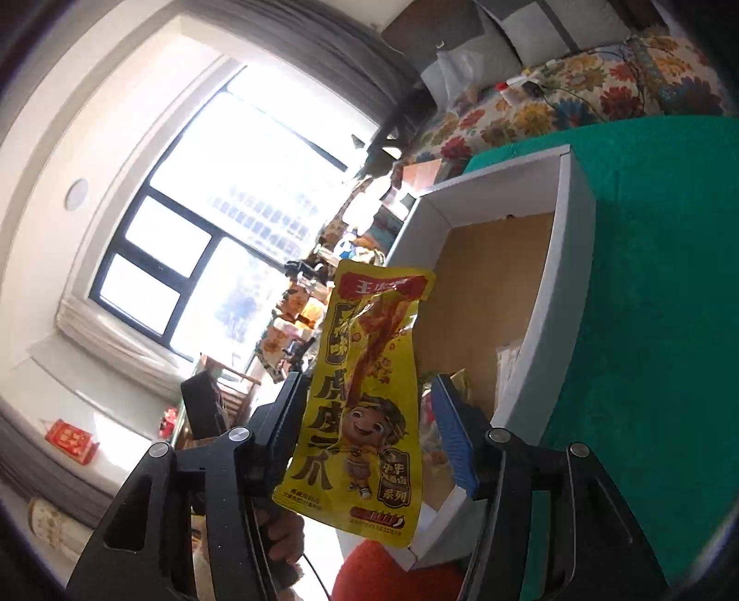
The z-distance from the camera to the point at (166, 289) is two hundred fifty-six centimetres.
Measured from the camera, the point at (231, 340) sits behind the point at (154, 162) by ninety-two centimetres.
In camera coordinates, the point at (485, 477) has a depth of six centimetres.
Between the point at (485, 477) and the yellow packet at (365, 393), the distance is seven centimetres.
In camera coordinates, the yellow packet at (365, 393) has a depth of twelve centimetres.
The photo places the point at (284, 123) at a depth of two hundred seventy-two centimetres.
